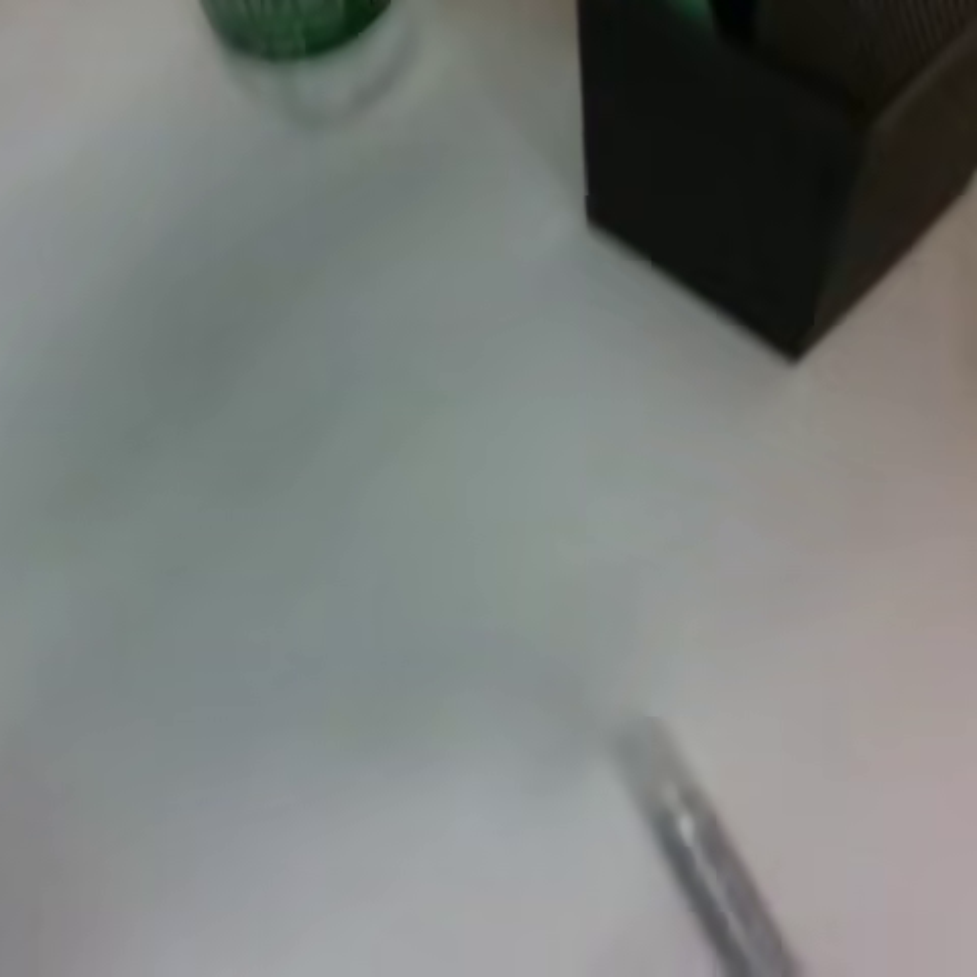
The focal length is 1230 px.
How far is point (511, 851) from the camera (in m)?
0.298
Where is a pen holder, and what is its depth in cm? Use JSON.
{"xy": [754, 165], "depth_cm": 26.2}
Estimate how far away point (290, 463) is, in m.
0.344
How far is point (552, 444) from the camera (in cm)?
32.9
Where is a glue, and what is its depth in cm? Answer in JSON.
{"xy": [713, 864], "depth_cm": 28.6}
